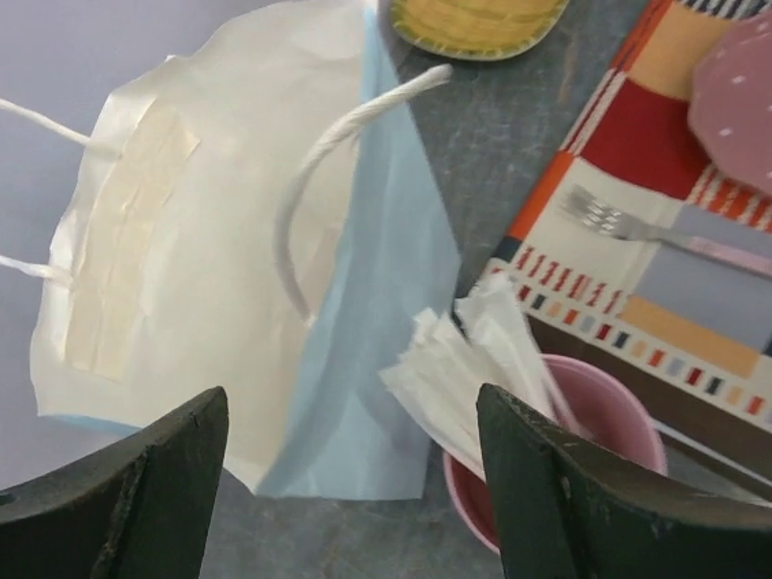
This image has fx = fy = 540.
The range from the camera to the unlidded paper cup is 29.0cm.
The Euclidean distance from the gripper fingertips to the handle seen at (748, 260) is 39.8cm.
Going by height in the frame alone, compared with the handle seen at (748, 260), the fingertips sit lower.
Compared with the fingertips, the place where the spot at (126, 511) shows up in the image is lower.
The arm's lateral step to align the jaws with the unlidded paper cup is 13.6cm right.
